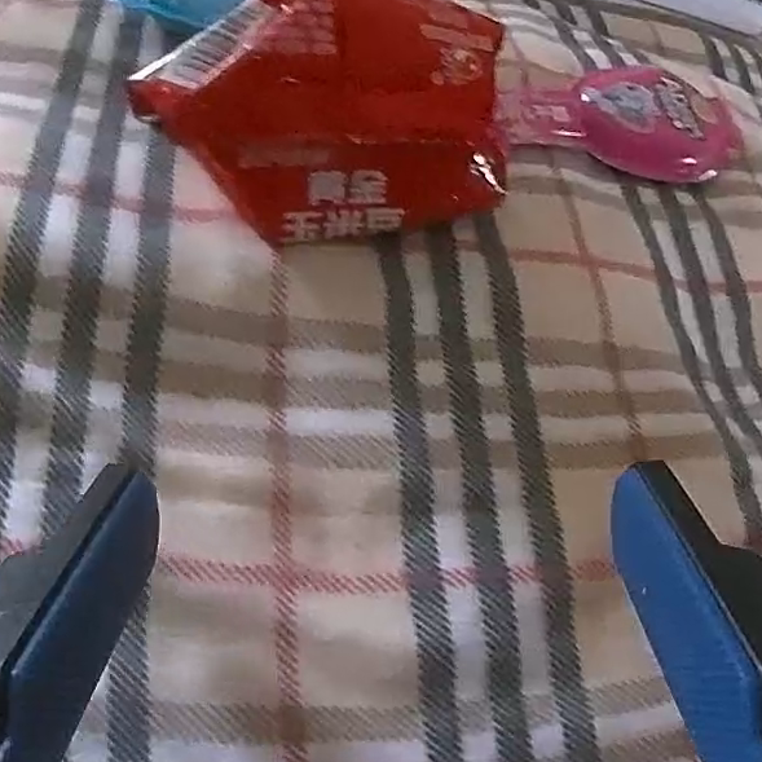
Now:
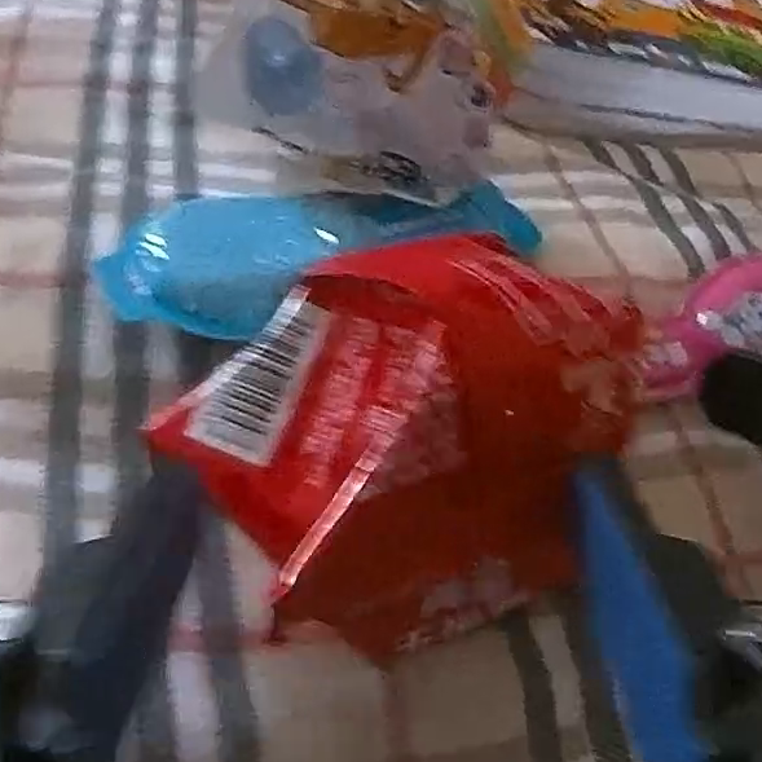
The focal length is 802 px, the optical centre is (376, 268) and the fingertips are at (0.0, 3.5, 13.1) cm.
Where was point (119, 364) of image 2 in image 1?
[118, 52]
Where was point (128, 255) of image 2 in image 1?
out of view
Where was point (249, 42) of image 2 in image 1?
out of view
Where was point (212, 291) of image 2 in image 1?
out of view
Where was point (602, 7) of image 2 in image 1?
out of view
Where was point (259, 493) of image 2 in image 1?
[201, 101]
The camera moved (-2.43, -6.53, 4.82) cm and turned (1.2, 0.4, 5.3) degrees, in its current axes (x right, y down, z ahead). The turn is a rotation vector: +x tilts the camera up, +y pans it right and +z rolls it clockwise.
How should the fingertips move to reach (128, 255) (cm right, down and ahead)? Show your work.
Match in image 1: out of view, so can't triangulate
Estimated depth ~ 15.5 cm
Right of the camera ~ -5.0 cm
Down from the camera ~ -0.3 cm
Offset = (right, down, depth) - fingertips = (-5.0, -0.3, 15.5) - (0.0, 3.5, 13.1) = (-5.0, -3.8, 2.4) cm
Is that point where the fingertips would close? no
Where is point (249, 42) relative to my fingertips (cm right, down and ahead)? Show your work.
Match in image 1: out of view, so can't triangulate
Estimated depth ~ 16.9 cm
Right of the camera ~ -2.8 cm
Down from the camera ~ -5.0 cm
Offset = (right, down, depth) - fingertips = (-2.8, -5.0, 16.9) - (0.0, 3.5, 13.1) = (-2.8, -8.5, 3.8) cm
Is that point where the fingertips would close? no
